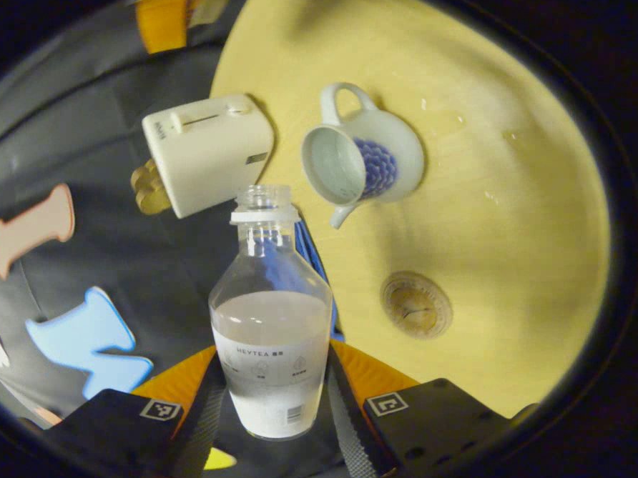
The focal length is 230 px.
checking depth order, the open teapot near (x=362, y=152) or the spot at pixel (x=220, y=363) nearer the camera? the spot at pixel (x=220, y=363)
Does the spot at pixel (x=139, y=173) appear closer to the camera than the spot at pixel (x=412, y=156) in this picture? no
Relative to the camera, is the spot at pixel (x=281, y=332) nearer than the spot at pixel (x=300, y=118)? yes
